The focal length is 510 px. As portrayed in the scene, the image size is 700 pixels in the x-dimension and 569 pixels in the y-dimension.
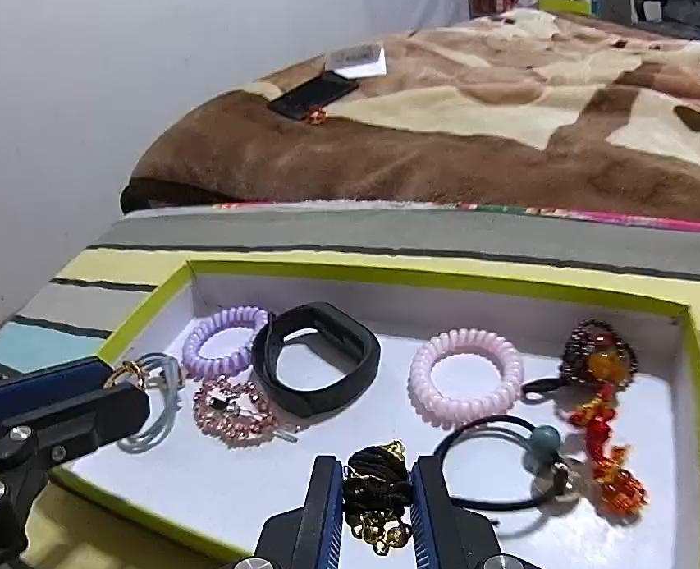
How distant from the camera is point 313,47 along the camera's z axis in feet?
5.815

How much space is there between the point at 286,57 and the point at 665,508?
1849mm

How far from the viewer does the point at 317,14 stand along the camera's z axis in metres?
1.733

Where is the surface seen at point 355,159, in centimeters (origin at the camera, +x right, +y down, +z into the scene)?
(0.6, -15.5, 61.5)

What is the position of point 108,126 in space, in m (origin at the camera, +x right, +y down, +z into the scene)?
(-0.733, -0.500, 1.368)

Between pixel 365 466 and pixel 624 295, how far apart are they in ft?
0.495

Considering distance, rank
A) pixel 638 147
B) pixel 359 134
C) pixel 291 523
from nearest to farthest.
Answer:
pixel 291 523 → pixel 638 147 → pixel 359 134

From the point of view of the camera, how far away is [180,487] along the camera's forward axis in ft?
0.653

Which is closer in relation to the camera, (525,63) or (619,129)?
(619,129)

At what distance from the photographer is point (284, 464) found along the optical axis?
0.201m

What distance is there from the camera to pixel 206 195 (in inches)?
29.25

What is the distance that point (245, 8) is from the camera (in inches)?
60.12

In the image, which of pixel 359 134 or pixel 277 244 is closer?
pixel 277 244

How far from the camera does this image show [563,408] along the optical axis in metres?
0.195

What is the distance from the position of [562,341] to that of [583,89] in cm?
65.2

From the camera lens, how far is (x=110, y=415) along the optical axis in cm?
14.6

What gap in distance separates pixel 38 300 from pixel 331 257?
10.43 inches

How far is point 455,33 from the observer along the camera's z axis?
1.086 m

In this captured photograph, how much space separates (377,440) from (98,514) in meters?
0.135

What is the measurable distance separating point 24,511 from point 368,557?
0.116 metres

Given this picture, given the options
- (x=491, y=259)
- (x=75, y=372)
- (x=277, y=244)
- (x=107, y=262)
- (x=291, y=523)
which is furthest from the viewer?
(x=107, y=262)

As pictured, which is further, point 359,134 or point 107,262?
point 359,134

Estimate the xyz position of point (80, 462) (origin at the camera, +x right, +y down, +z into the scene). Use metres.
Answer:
(-0.138, 0.086, 0.219)
